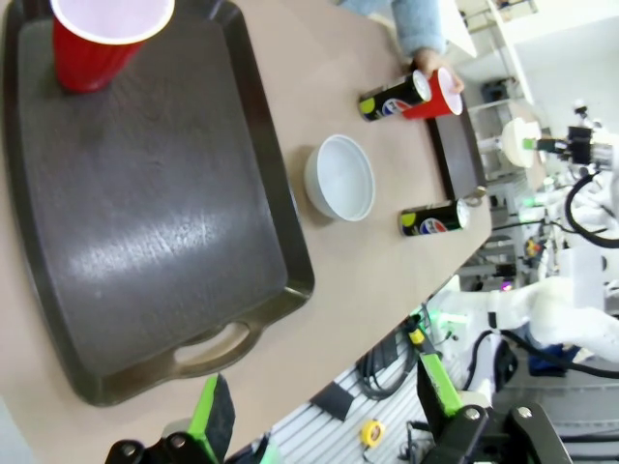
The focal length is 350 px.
Question: distance from camera to the point at <100, 419>, in meters? Answer in JSON.
Answer: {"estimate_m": 0.257}

Question: Give the depth of the point at <127, 384> relative to the camera. (Unit: meters) Answer in JSON.
Answer: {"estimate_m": 0.269}

Question: How far back from the lens is the point at <277, 384>, in meters? Answer in JSON.
Answer: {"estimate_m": 0.387}

Question: Tell me the distance between the point at <342, 131> and the point at <100, 419>. (Unit: meters) Answer in JSON.
Answer: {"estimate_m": 0.489}

Question: What's the additional depth of the point at <162, 413> compared with the point at <62, 85>, in meters? Answer in JSON.
Answer: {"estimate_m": 0.052}

Question: I want to know how far the point at <342, 131> is from the camera. (Unit: meters) Answer in JSON.
Answer: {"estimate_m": 0.517}

